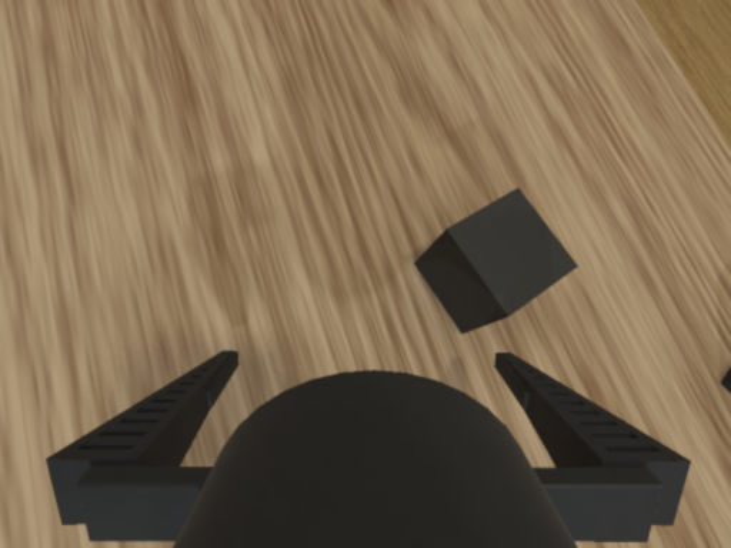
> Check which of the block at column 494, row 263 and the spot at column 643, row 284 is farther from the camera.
The spot at column 643, row 284.
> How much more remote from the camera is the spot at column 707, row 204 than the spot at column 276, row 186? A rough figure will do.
Roughly 6 cm.
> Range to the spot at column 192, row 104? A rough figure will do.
Roughly 21 cm.
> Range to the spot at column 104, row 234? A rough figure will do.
Roughly 18 cm.
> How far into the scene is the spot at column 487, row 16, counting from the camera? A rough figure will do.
Roughly 28 cm.
